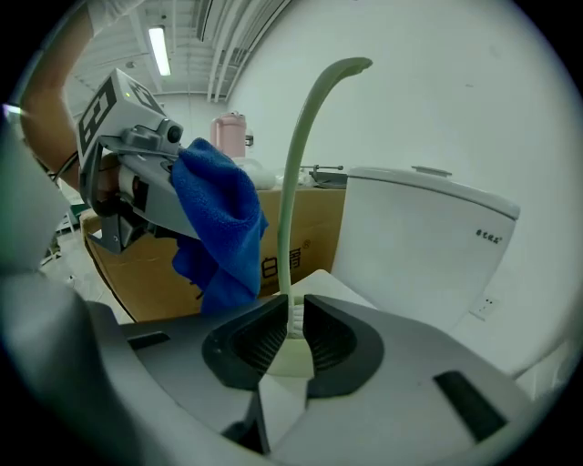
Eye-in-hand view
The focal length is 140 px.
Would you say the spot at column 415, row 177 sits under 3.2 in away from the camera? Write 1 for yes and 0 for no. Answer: 0
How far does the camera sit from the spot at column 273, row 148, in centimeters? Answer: Approximately 108.5 cm.
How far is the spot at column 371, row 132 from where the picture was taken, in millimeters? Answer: Roughly 427 mm.
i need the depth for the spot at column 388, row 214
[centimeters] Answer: Looks like 25.1 cm.
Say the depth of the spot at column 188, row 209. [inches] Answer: It's about 2.7 in away.
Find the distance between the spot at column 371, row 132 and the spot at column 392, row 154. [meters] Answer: Estimated: 0.129 m.
